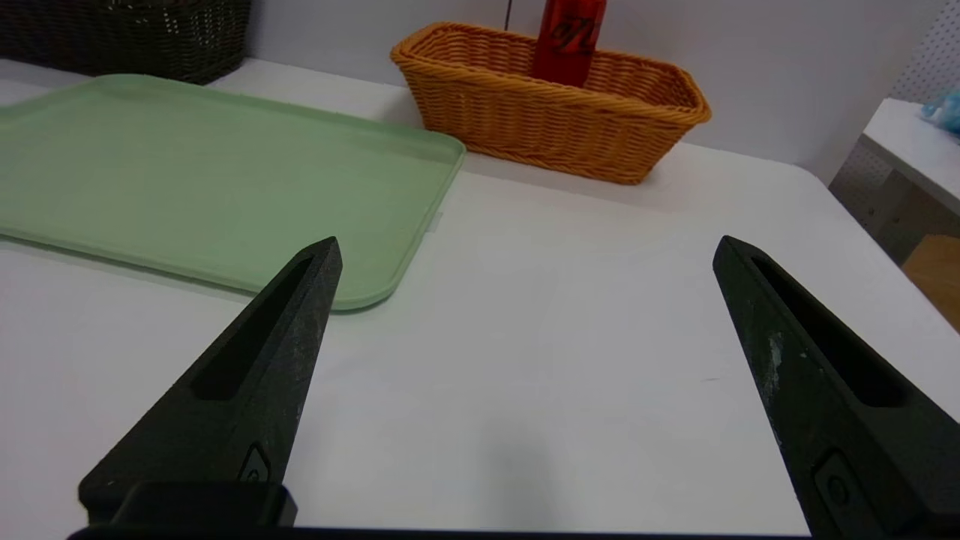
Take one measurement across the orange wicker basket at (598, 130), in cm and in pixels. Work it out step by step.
Physical size ≈ 25.3 cm
Edge pixels: (404, 76), (687, 131)
Size in pixels = √((687 − 404)² + (131 − 76)²) = 288 px
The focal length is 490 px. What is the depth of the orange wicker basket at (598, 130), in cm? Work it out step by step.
Distance = focal length × physical size ÷ size in pixels = 490 × 25.3 ÷ 288 = 43.0 cm
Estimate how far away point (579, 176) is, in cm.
48.1
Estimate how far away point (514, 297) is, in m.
0.320
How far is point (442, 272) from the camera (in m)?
0.331
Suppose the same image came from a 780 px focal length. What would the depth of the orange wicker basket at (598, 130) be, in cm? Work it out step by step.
Distance = focal length × physical size ÷ size in pixels = 780 × 25.3 ÷ 288 = 68.5 cm
